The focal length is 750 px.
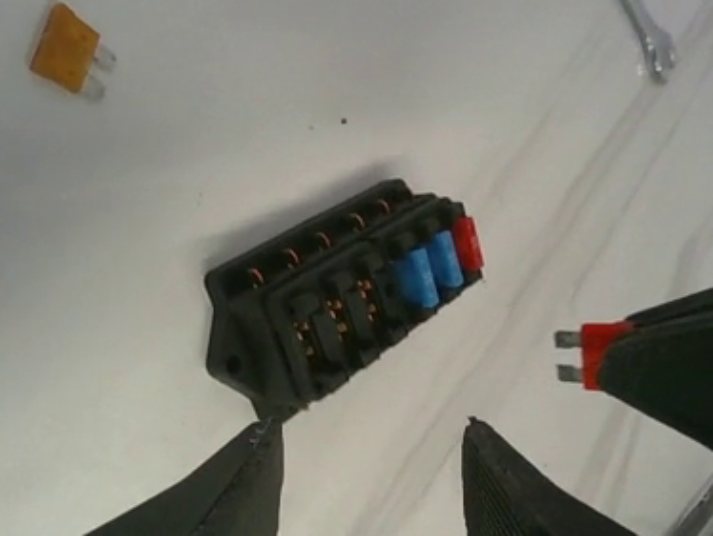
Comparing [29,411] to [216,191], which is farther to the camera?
[216,191]

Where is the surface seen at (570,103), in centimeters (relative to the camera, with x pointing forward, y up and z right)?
(39.8, 8.5, 11.3)

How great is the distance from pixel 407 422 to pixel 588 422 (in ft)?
0.511

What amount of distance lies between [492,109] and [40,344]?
22.8 cm

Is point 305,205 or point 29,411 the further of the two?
point 305,205

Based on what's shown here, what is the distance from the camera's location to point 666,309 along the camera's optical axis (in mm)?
168

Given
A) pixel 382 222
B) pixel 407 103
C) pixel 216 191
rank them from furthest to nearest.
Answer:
pixel 407 103
pixel 382 222
pixel 216 191

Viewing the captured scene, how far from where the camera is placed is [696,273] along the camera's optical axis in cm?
52.4

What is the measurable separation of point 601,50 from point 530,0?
0.077 metres

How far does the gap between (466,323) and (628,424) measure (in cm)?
17.7

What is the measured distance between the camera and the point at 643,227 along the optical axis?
46.0 centimetres

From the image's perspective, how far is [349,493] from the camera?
0.262 metres

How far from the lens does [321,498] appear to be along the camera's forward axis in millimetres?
251

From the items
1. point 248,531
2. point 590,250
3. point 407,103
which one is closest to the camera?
point 248,531

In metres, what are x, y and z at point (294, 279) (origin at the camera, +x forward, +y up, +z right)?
(0.217, -0.004, -0.018)

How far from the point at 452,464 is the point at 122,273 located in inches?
6.55

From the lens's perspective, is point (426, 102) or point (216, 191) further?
point (426, 102)

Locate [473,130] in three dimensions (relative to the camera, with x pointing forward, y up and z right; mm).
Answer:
(331, 59, 51)

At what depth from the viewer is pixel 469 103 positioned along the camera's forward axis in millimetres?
330

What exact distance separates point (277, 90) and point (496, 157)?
12.9 cm

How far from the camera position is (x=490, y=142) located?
33.9cm

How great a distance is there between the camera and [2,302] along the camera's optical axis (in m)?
0.181

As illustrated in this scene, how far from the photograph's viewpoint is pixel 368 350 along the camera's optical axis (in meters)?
0.230
